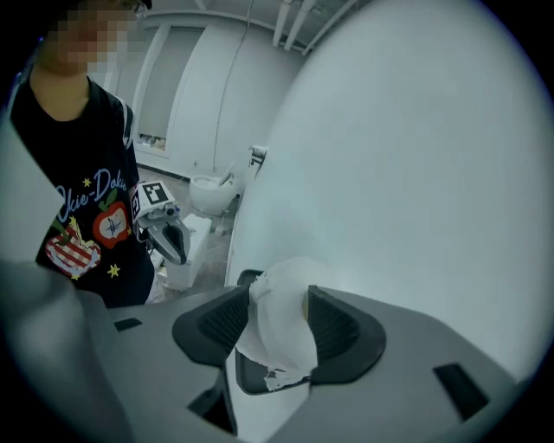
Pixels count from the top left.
Operator: Need depth of the spot at pixel (314, 127) from the camera. [meters] Digits only.
Robot: 0.305
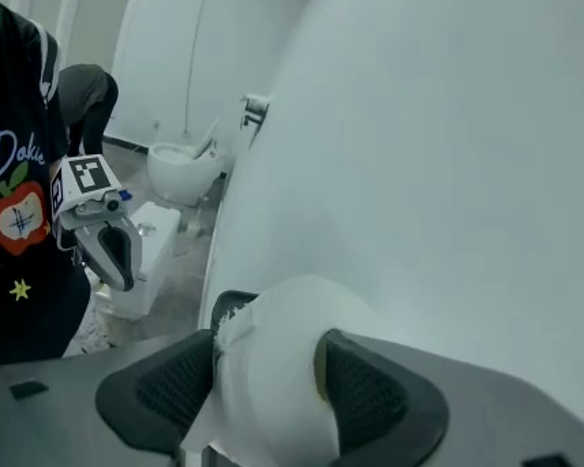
Operator: Need depth of the spot at pixel (158, 58) from the camera. [meters] Digits only.
Robot: 1.162
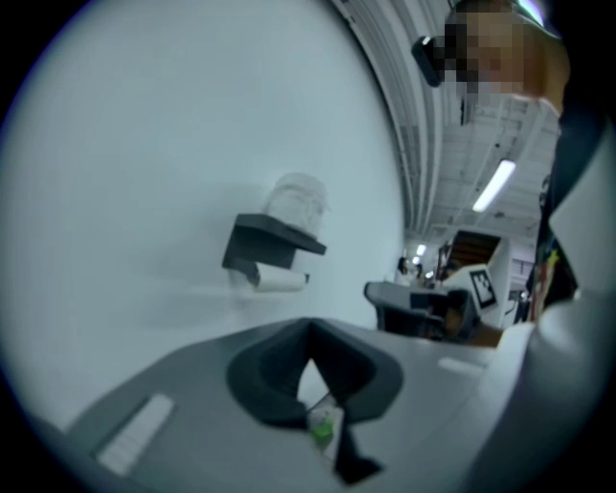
Operator: Need depth of the roll near (279, 278) from the camera. [meters] Digits only.
Robot: 0.208
